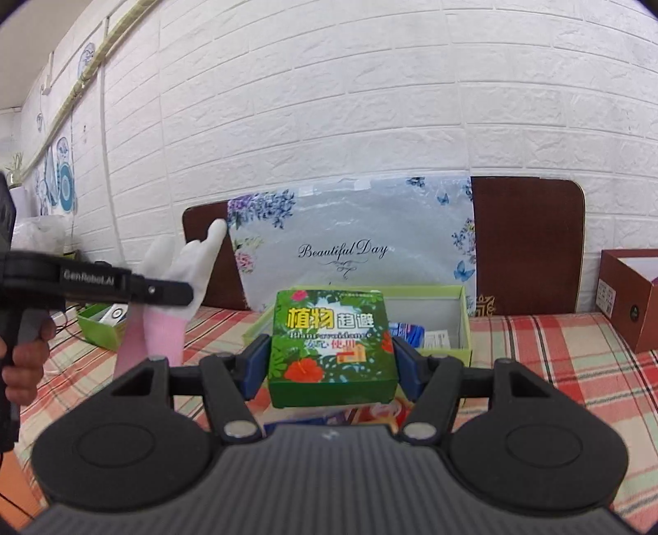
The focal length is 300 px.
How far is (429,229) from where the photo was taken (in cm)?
48.8

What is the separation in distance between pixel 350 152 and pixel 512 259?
33.8cm

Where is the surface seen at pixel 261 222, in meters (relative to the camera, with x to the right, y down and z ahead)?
(-0.134, -0.089, 0.597)

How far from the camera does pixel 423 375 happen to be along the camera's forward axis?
93 millimetres

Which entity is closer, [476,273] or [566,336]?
[566,336]

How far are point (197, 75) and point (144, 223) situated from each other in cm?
44.6

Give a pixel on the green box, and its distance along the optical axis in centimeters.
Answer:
(331,350), 12.4 centimeters

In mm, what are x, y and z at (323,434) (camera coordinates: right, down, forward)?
(-1, 34, 56)

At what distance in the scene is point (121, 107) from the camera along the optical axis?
0.688 metres

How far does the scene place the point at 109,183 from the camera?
79.7cm

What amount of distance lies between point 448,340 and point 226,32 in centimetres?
76.8

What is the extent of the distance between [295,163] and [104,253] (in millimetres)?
863

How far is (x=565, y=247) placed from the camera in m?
0.406

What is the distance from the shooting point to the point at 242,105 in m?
0.559

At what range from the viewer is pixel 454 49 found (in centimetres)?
39.1

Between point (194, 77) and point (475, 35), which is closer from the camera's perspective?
point (475, 35)

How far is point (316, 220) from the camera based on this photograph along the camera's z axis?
55.5 cm

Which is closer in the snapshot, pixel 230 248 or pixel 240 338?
pixel 240 338
